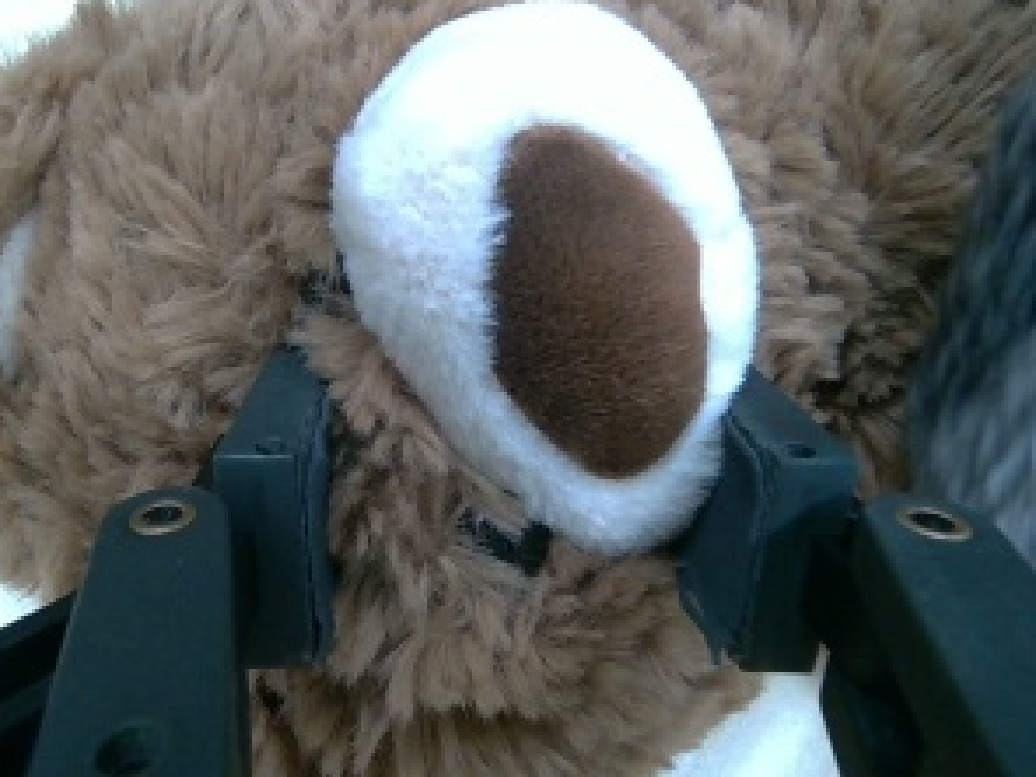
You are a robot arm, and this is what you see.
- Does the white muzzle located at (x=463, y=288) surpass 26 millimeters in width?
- yes
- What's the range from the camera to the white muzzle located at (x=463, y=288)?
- 87 millimeters
